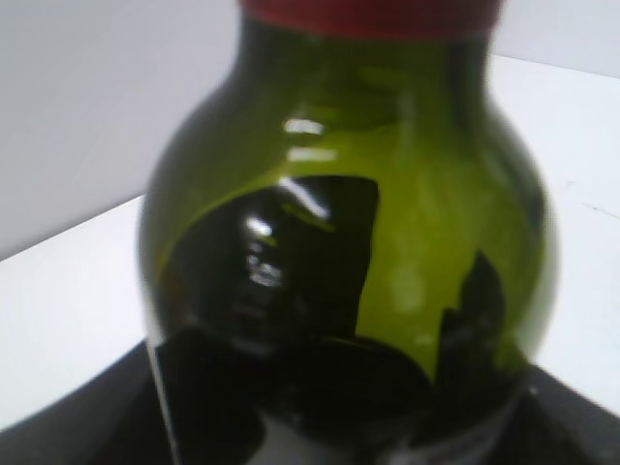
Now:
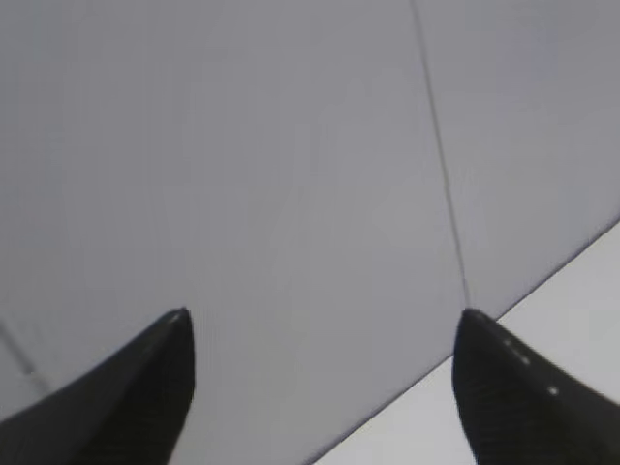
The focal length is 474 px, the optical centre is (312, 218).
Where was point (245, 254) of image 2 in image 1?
out of view
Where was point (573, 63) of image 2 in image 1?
out of view
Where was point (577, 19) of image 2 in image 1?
out of view
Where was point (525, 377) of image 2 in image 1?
on the gripper
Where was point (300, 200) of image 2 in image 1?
out of view
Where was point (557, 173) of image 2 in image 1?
out of view
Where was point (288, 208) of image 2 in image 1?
out of view
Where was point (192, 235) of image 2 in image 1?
out of view
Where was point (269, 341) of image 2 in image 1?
out of view
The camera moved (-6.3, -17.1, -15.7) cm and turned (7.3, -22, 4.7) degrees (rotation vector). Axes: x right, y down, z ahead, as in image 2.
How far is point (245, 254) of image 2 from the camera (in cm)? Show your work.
Match in image 1: out of view, so can't triangulate
Estimated depth ≈ 39.8 cm
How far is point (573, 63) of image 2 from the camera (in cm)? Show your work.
Match in image 1: out of view, so can't triangulate
Estimated depth ≈ 54.3 cm
